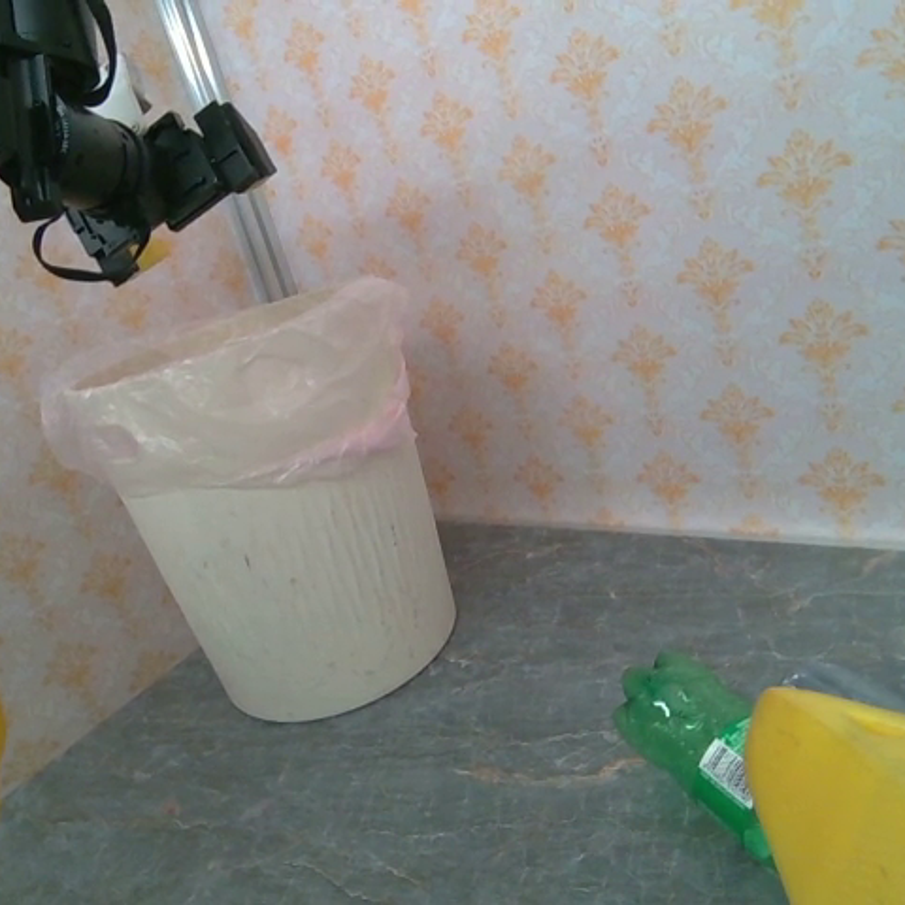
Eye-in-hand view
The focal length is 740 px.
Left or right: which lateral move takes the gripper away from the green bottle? Left
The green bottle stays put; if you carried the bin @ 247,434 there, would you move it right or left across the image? Right
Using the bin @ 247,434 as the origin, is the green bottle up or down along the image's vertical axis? Down
